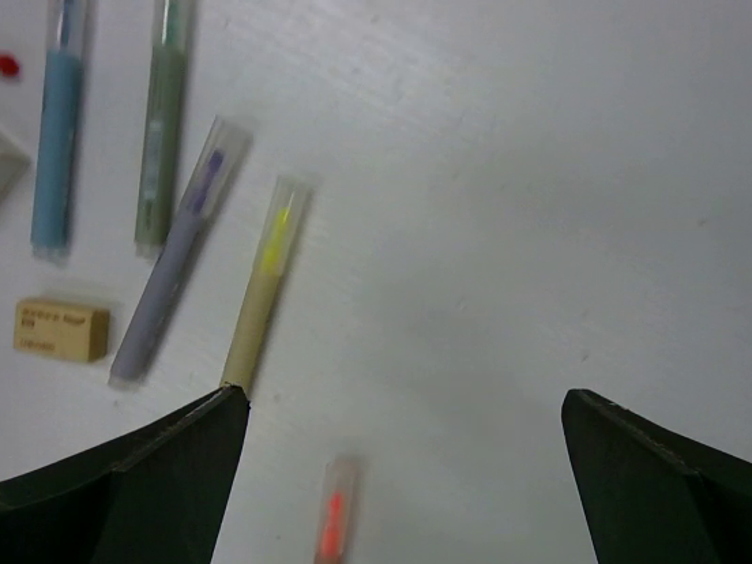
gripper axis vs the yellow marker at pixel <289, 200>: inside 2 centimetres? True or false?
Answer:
false
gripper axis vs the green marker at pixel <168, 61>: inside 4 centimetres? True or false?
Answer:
false
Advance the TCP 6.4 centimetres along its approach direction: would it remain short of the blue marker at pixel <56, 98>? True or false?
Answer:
true
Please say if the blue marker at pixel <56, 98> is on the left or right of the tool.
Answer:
left
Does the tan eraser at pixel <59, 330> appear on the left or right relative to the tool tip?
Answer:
left
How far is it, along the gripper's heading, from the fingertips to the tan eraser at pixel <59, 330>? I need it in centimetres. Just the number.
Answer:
5.6
